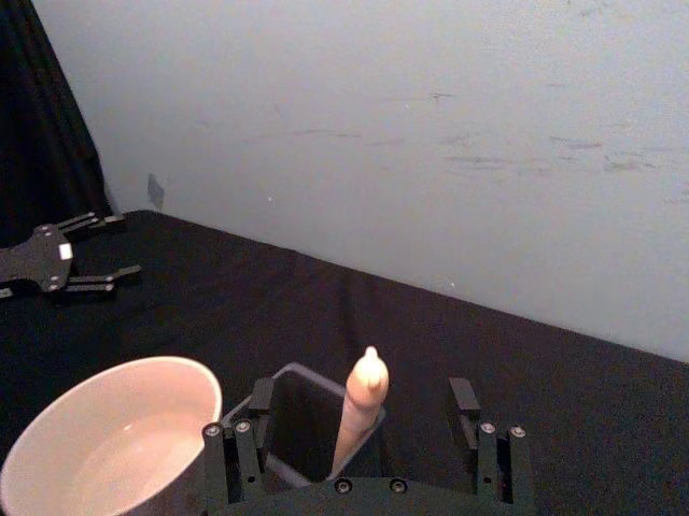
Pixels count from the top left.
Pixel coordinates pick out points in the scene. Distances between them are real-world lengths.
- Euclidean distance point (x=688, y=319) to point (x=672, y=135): 6.2 inches
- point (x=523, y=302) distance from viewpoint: 17.3 inches
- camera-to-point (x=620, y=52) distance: 11.9 inches
